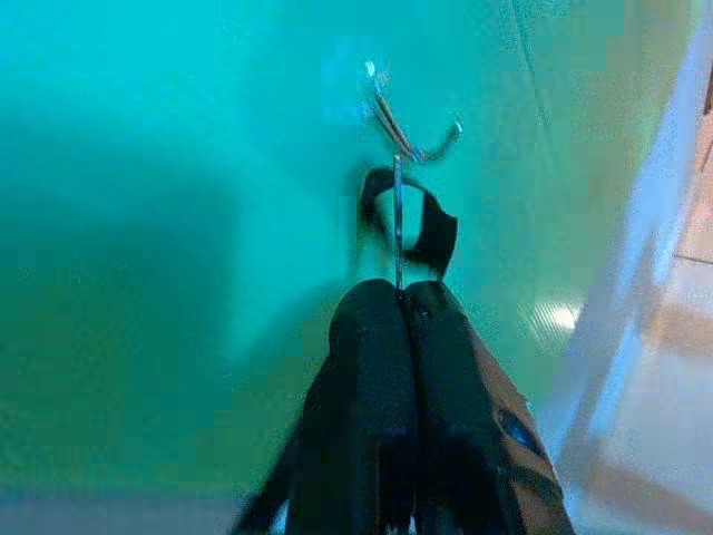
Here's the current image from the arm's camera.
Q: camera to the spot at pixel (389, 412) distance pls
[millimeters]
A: 61
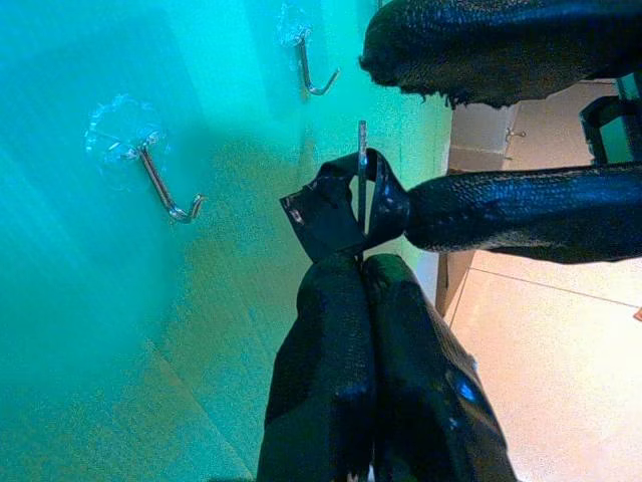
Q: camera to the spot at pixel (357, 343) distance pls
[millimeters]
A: 66
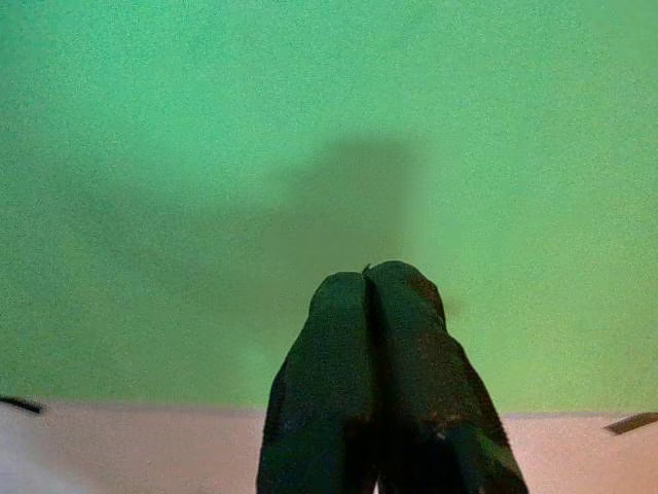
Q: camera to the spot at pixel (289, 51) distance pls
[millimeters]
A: 183
